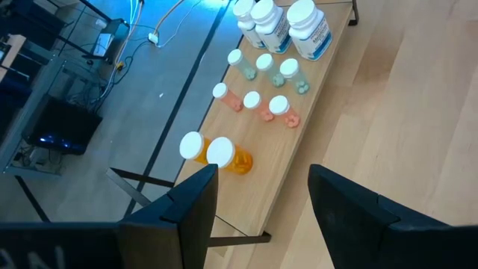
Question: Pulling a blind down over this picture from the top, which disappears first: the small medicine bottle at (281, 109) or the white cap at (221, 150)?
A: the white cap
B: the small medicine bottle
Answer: B

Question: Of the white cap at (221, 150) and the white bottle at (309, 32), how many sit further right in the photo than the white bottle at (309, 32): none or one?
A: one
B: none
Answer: B

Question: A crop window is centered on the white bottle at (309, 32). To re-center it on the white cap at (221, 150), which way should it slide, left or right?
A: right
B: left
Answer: B

